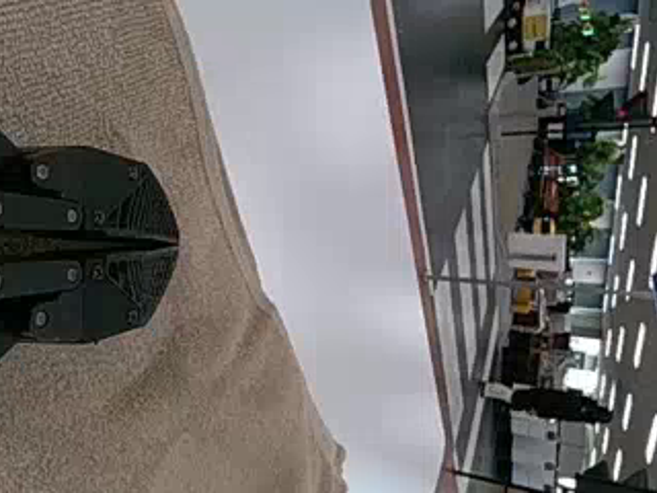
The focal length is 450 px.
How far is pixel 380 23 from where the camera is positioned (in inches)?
104.07

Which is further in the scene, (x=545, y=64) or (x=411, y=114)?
(x=545, y=64)

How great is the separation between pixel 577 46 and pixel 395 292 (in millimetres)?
9084

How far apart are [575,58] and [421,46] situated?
585.8cm

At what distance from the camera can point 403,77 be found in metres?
3.036

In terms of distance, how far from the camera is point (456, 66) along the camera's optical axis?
14.740ft

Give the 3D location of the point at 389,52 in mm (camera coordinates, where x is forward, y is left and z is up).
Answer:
(2776, -378, 1217)

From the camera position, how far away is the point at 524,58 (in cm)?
777.6

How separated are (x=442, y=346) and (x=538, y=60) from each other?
19.559ft

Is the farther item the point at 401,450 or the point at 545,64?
the point at 545,64

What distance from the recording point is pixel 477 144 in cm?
565.6

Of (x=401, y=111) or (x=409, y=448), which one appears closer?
(x=409, y=448)

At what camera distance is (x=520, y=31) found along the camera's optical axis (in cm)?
767.0

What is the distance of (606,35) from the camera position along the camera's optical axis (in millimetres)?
7890

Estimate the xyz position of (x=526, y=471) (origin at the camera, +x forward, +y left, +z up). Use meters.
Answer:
(8.232, -3.672, -4.177)

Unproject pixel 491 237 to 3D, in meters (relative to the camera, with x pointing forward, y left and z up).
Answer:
(6.728, -2.461, 0.140)

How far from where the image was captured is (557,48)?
7.908 m

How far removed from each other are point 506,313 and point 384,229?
29.016 ft

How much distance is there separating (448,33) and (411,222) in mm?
2068

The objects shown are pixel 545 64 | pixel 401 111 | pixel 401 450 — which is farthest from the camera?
pixel 545 64

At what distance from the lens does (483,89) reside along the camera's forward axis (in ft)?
19.494

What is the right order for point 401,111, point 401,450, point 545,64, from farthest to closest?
point 545,64 > point 401,111 > point 401,450

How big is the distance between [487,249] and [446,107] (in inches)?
115.73
